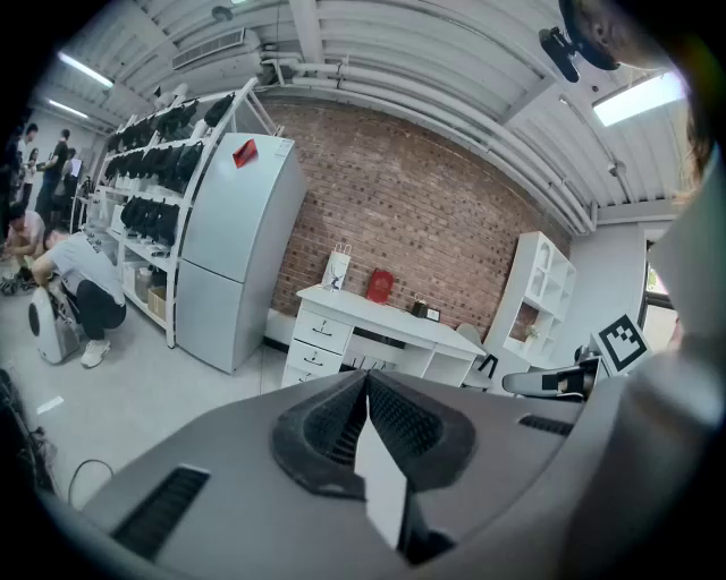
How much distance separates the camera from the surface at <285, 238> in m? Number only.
1.22
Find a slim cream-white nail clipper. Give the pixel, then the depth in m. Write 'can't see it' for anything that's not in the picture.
can't see it
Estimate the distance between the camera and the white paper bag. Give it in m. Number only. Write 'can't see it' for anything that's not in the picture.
1.26
